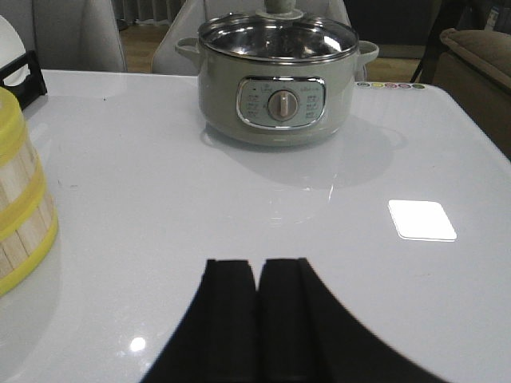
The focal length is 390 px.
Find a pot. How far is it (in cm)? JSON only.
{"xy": [277, 71], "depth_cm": 51.1}
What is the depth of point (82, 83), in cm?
78.5
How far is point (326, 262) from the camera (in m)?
0.41
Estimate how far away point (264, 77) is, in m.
0.52
